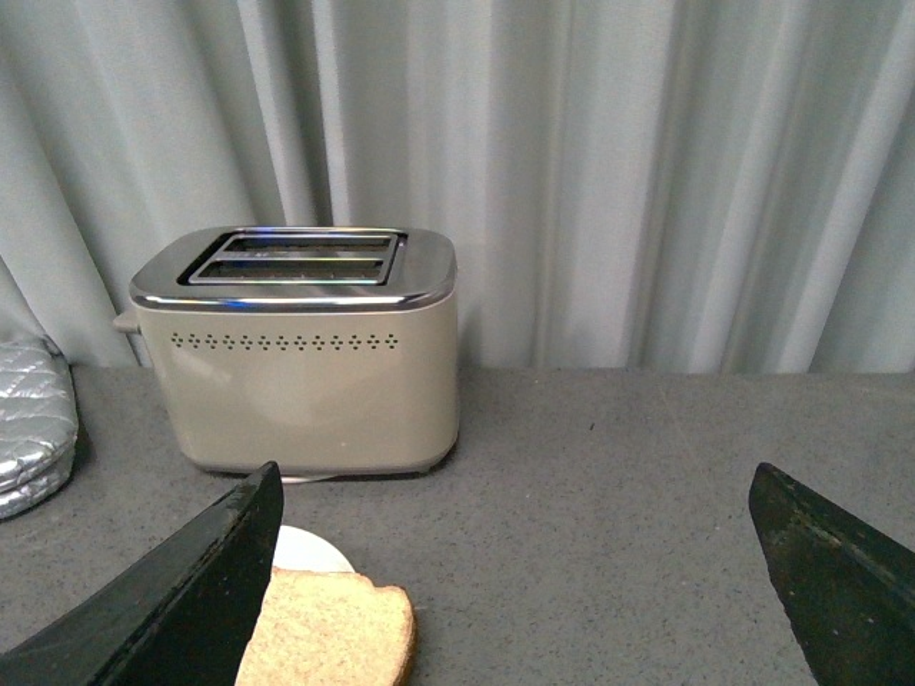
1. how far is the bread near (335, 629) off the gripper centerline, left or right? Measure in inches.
3.3 inches left
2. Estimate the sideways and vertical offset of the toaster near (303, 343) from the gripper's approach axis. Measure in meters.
0.124 meters left, 0.138 meters down
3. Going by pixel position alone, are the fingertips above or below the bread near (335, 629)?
above
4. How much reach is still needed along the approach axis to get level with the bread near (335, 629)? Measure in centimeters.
14.0 centimeters
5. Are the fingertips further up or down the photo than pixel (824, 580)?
up
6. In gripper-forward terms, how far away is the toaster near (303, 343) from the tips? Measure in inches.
11.5 inches
